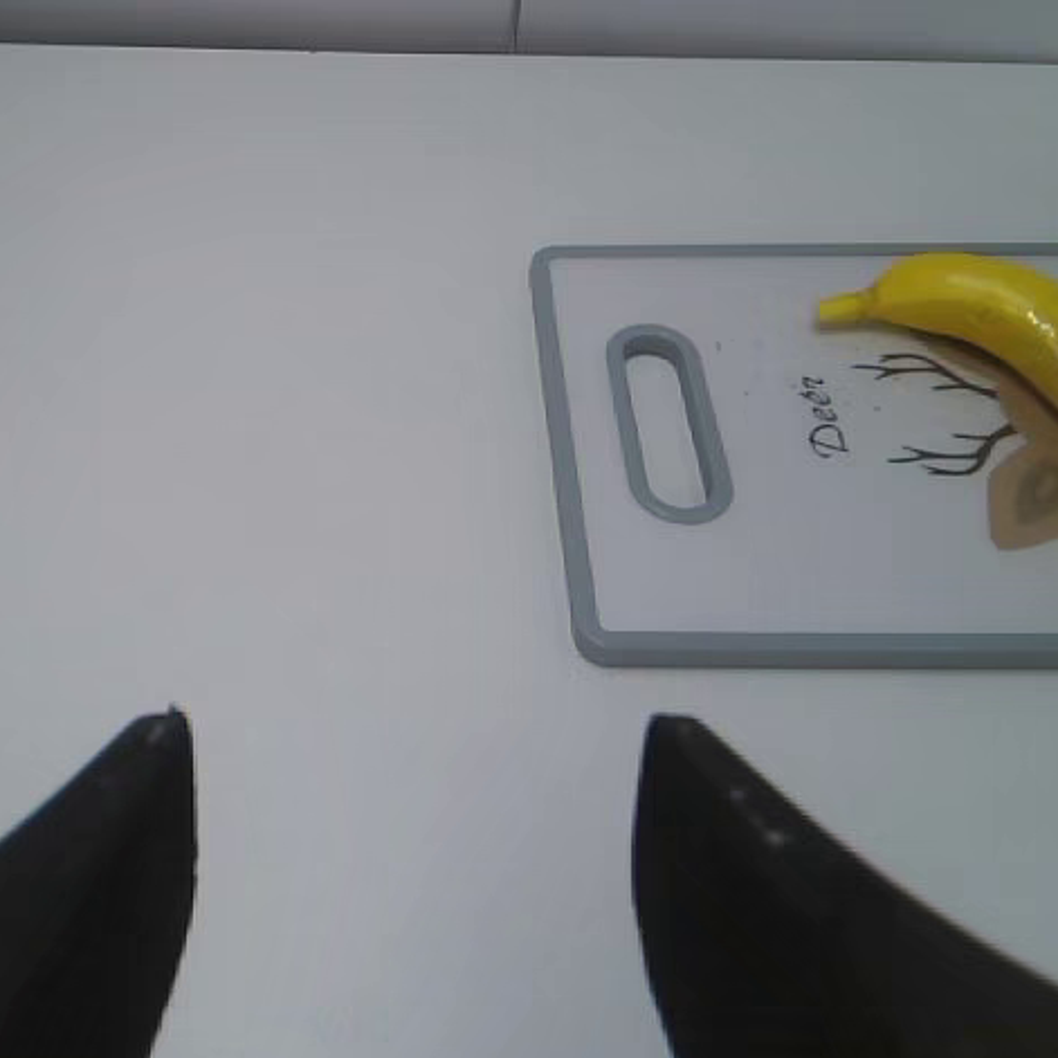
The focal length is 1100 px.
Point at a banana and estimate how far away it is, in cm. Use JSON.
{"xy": [996, 304], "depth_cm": 45.7}
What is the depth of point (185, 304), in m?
0.511
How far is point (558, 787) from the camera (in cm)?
35.9
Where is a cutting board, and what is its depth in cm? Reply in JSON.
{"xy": [771, 481], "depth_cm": 43.3}
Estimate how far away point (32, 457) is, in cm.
45.1
